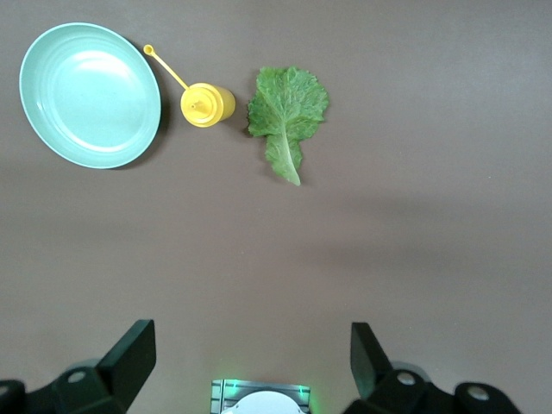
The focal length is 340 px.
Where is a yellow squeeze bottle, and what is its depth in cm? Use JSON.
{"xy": [208, 103], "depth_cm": 35.9}
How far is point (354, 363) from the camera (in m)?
0.141
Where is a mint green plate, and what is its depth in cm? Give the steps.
Pixel: (90, 95)
Opposite edges: (53, 150), (127, 39)
Size in pixels = sqrt((127 - 53)**2 + (150 - 39)**2) = 133 px
Physical size ~ 19.9 cm
Distance = focal length * physical size / size in pixels = 340 * 19.9 / 133 = 50.9 cm
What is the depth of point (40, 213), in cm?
55.3
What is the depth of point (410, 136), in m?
0.519
